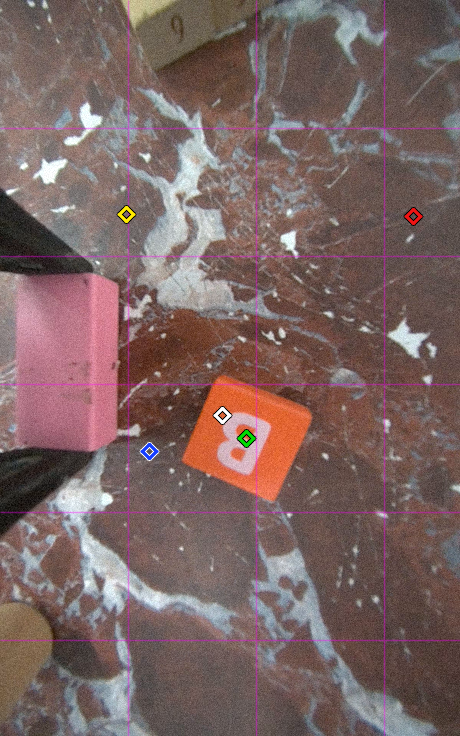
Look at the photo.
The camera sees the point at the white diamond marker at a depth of 0.081 meters.
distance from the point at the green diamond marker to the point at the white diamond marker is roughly 0.010 meters
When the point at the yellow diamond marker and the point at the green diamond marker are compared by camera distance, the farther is the point at the yellow diamond marker.
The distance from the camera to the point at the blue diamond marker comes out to 0.101 meters.
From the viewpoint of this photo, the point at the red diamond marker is 0.086 meters away.
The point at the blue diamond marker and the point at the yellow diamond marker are 0.092 meters apart.
